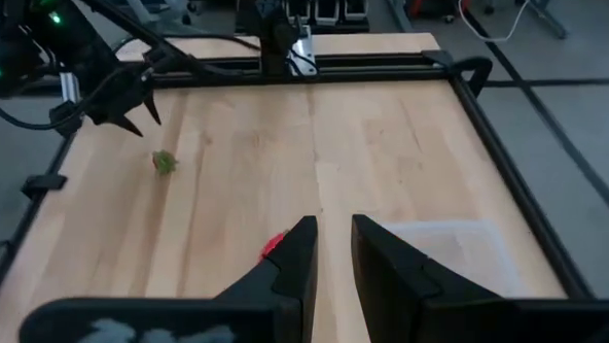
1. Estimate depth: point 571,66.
About 7.6 ft.
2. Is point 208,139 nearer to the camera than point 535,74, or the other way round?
Point 208,139.
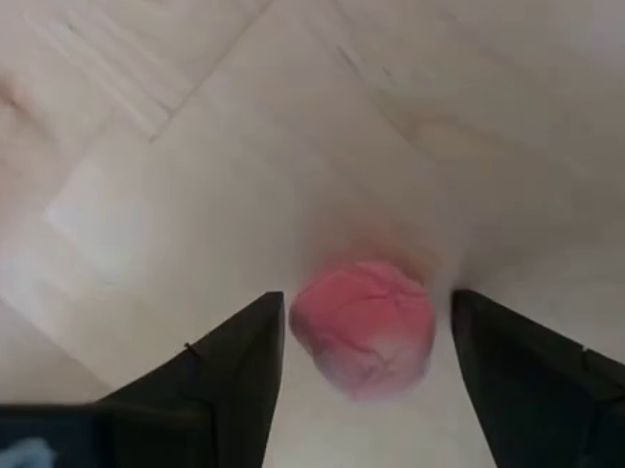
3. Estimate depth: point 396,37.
About 0.3 ft.
